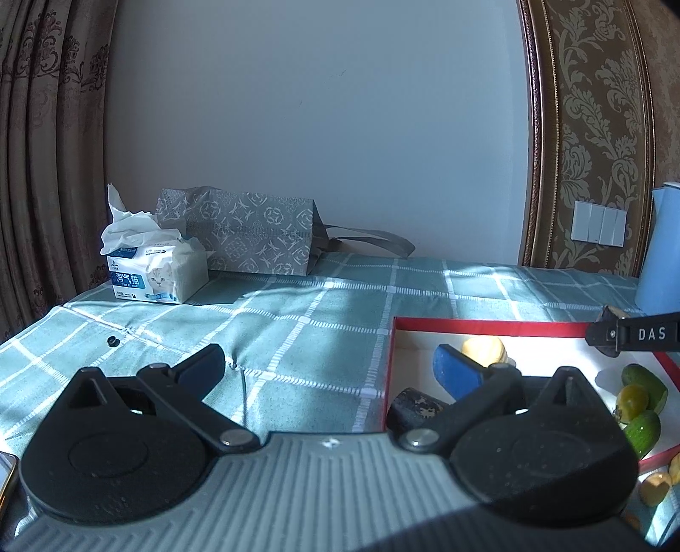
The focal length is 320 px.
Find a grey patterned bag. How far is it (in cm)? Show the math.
Pixel: (251, 229)
Endpoints: (280, 274), (289, 197)
Span in the image = √((289 − 280)² + (274 − 197)²) = 78 px
Actual span ≈ 11.5 cm
Distance from the camera = focal length × actual span ÷ span in the image = 320 × 11.5 ÷ 78 = 47.2 cm
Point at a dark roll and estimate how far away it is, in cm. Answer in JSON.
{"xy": [414, 407], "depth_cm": 18.3}
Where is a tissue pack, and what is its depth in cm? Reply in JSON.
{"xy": [153, 276], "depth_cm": 37.8}
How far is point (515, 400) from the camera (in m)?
0.075
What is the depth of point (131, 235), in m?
0.390
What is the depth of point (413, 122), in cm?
64.0
